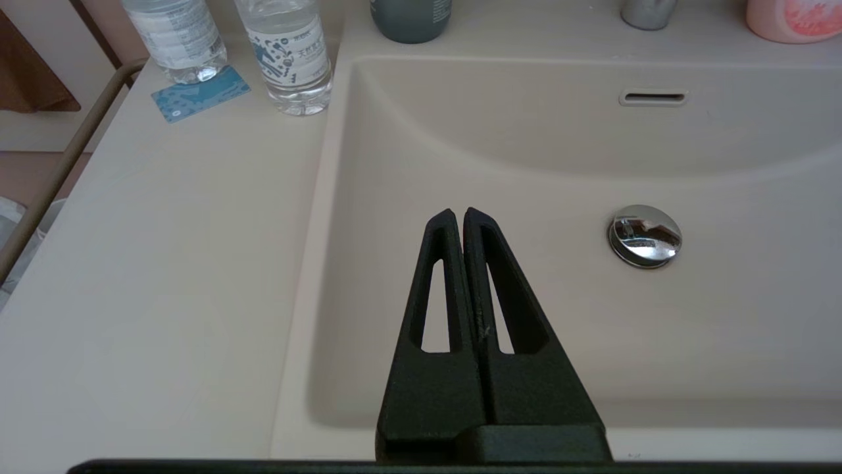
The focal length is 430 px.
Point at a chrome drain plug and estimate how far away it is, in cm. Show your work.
Pixel: (644, 236)
Edge pixels: (614, 214), (673, 259)
Span in the image = sqrt((673 - 614)^2 + (259 - 214)^2) = 74 px
Physical span ≈ 7.0 cm
Depth = focal length * physical span / span in the image = 430 * 7.0 / 74 = 40.7 cm
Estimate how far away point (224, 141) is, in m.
0.425
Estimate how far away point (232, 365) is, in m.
0.308
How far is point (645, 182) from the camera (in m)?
0.483
